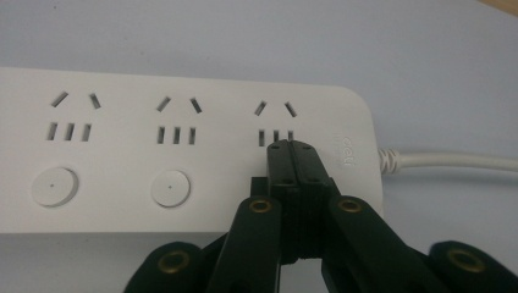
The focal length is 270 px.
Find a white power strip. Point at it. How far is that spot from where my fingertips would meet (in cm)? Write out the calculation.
Where the fingertips would meet: at (279, 161), depth ≈ 11.2 cm
White power strip: at (133, 150), depth ≈ 10.6 cm
Ahead = object depth - fingertip depth = 10.6 - 11.2 = -0.6 cm
Right of the fingertips ≈ -5.9 cm
Down from the fingertips ≈ -0.5 cm
Distance = sqrt(ahead^2 + right^2 + down^2) = sqrt((-0.6)^2 + (-5.9)^2 + (-0.5)^2) = 6.0 cm
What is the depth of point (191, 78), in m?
0.12
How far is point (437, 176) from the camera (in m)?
0.15
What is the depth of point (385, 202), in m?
0.14
